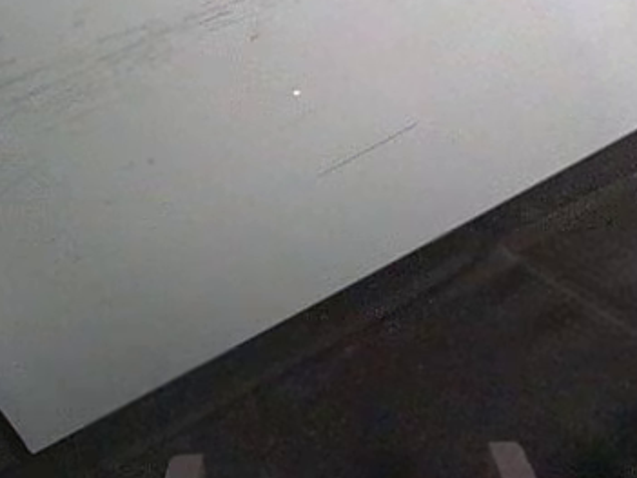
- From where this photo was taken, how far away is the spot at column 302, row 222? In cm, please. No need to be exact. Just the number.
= 77
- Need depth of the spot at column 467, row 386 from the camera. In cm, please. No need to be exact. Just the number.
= 35
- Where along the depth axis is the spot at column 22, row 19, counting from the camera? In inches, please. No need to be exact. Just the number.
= 24
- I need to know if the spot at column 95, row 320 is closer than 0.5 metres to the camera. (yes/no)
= No.
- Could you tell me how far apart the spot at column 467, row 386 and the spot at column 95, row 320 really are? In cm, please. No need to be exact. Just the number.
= 49
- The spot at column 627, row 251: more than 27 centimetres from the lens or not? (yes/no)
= Yes.
